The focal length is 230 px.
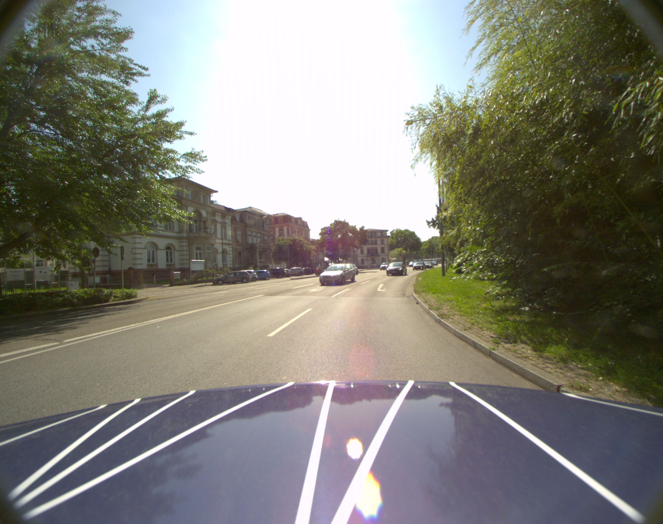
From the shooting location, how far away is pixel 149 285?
2585cm

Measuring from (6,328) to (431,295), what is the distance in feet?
49.5

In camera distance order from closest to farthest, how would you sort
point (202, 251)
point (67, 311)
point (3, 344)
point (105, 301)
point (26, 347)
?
point (26, 347) → point (3, 344) → point (67, 311) → point (105, 301) → point (202, 251)

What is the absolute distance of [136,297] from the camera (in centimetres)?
1340

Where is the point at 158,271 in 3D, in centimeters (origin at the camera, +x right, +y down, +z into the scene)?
(-2204, 82, 2954)

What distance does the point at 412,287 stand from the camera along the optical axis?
14.7 m

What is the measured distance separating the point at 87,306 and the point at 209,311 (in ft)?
24.5

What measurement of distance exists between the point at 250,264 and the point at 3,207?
112 ft

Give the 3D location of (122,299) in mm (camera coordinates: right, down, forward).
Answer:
(-11466, 1914, 12714)

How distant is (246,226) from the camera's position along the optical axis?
47942 mm

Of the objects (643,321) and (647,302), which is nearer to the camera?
(647,302)

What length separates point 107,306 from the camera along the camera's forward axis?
454 inches

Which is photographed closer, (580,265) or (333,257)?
(580,265)

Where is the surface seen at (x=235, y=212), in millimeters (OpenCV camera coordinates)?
(-18936, -10137, 45464)

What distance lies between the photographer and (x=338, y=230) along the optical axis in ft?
145

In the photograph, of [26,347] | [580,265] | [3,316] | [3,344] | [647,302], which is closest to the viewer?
[647,302]

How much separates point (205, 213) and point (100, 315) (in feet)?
101

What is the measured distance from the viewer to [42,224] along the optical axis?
1044 centimetres

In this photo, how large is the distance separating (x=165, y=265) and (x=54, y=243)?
63.9 ft

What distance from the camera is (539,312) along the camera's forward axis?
178 inches

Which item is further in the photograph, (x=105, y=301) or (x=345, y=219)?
(x=345, y=219)

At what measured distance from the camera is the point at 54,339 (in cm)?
612

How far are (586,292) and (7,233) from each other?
21.8 m
